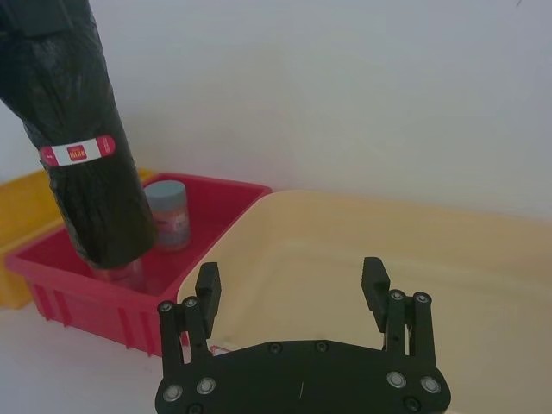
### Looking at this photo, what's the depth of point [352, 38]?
Looks like 350 millimeters.

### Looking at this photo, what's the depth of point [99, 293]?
Looks like 265 millimeters.

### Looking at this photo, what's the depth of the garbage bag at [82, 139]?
Looks like 171 millimeters.

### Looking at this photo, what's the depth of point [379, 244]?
Looks like 408 millimeters.

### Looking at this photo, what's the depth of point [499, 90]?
Looks like 327 millimeters.

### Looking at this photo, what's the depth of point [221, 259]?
Looks like 319 millimeters.

